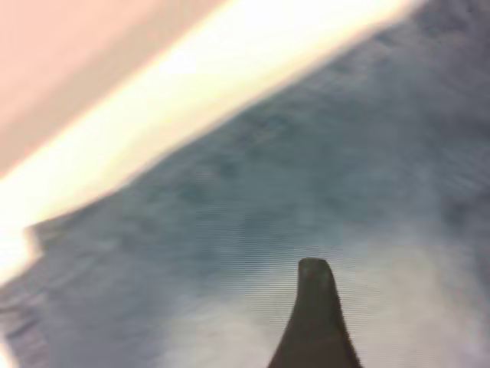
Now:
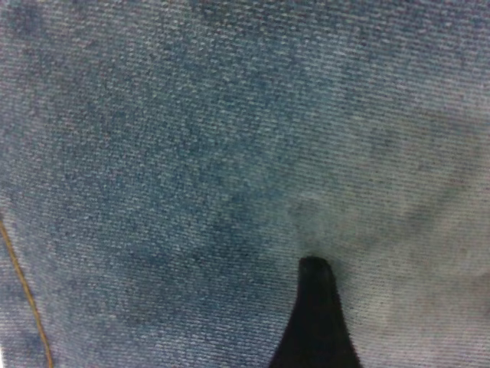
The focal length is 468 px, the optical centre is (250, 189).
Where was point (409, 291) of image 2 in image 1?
out of view
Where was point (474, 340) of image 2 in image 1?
out of view
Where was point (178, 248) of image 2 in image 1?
out of view
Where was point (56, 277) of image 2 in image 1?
out of view
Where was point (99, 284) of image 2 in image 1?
out of view
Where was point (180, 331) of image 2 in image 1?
out of view
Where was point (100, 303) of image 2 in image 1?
out of view
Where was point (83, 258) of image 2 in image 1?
out of view
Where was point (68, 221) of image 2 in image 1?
out of view
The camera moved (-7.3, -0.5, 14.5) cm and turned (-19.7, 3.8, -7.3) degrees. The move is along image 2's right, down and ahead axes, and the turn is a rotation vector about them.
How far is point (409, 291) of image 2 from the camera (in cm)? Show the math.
Match in image 1: out of view, so can't triangulate
Estimated depth ≈ 12.6 cm
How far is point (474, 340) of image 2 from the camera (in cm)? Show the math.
Match in image 1: out of view, so can't triangulate
Estimated depth ≈ 12.9 cm
